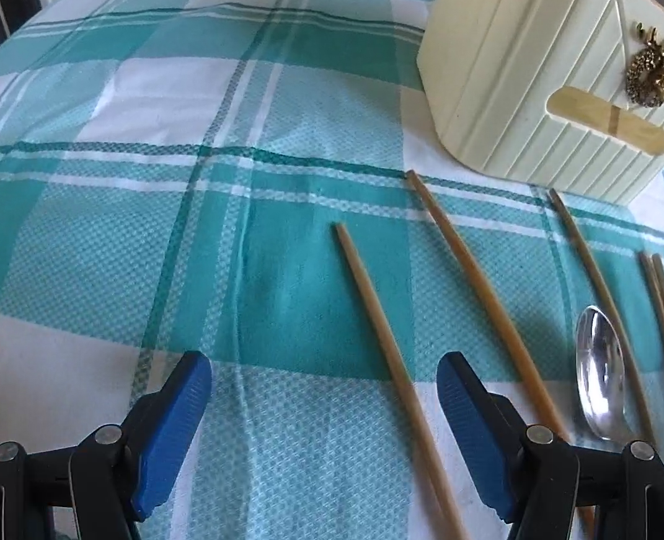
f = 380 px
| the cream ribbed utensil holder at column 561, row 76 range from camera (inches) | 5 |
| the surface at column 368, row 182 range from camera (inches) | 7 |
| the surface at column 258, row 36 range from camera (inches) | 9 |
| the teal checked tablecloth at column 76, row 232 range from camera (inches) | 5 |
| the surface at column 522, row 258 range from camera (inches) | 6 |
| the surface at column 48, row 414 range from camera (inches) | 4 |
